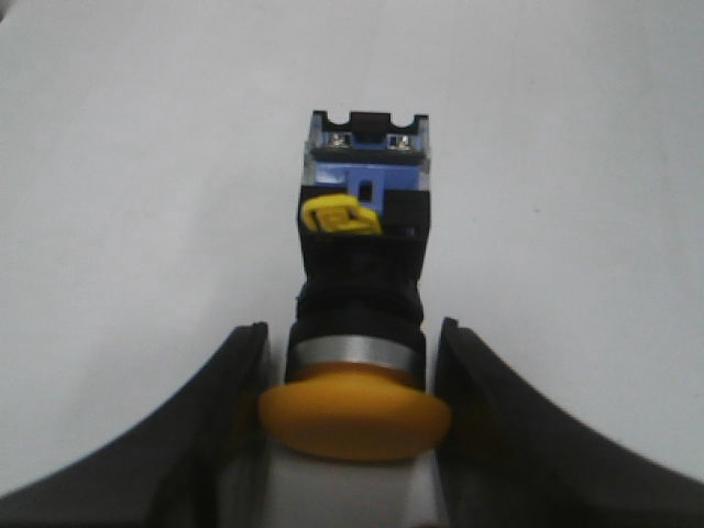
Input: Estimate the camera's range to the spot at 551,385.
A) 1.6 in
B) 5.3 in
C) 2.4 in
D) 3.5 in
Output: B) 5.3 in
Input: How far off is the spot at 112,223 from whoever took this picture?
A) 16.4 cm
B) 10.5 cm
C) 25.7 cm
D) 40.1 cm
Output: A) 16.4 cm
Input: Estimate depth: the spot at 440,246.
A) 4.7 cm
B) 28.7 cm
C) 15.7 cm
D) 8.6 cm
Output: C) 15.7 cm
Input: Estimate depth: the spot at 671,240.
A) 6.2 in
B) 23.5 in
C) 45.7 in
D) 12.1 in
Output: A) 6.2 in
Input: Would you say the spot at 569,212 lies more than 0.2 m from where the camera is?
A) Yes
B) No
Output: B) No
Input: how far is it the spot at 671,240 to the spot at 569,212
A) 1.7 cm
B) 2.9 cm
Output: B) 2.9 cm
